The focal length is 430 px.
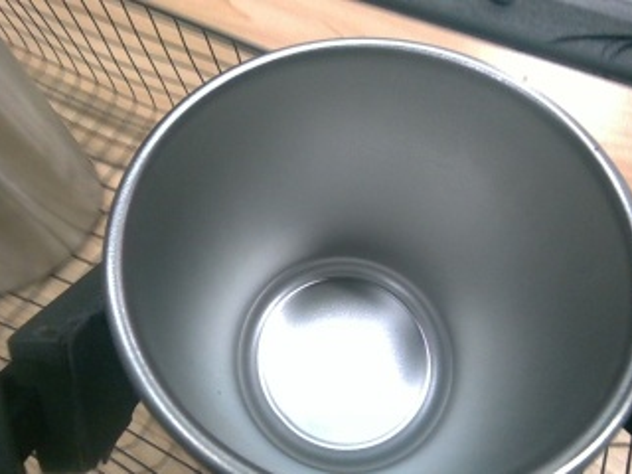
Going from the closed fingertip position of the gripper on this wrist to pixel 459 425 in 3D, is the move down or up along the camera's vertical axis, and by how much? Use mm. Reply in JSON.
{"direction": "down", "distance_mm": 35}

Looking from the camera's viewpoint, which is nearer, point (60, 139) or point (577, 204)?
point (577, 204)

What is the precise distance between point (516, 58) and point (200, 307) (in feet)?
0.864

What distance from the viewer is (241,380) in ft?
0.339

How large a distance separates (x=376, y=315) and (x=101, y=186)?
0.163 metres

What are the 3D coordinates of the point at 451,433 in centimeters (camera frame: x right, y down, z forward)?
(3.0, 4.3, 9.4)

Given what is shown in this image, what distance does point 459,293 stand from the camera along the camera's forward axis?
105 mm

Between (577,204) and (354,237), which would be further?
(354,237)

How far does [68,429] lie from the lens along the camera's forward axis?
6.3 centimetres

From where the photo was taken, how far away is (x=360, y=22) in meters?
0.278

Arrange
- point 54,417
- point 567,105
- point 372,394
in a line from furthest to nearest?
point 567,105 > point 372,394 > point 54,417

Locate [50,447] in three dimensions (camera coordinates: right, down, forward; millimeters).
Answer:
(-39, 31, 64)

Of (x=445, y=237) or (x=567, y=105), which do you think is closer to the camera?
(x=445, y=237)

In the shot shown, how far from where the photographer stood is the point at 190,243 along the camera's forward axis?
8.7 centimetres

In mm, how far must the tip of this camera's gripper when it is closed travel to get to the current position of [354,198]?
18

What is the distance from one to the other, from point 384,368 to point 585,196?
6.4 centimetres

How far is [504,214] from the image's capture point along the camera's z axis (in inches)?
3.52

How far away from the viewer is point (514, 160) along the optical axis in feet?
0.277

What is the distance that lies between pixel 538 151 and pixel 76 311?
84 mm

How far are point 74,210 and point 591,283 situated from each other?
0.641 feet

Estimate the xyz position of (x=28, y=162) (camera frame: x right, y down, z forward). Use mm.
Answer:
(-108, -28, 161)

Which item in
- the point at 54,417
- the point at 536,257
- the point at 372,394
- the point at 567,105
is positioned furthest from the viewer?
the point at 567,105

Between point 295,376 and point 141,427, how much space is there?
0.093 meters

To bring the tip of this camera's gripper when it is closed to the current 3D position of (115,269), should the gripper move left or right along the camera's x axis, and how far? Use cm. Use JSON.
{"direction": "left", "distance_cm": 3.9}

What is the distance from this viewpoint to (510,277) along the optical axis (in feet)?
0.299

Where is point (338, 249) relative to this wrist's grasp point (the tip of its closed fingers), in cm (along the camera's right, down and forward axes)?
(-0.4, -0.3, 0.7)

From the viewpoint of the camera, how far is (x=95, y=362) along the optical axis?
65 mm
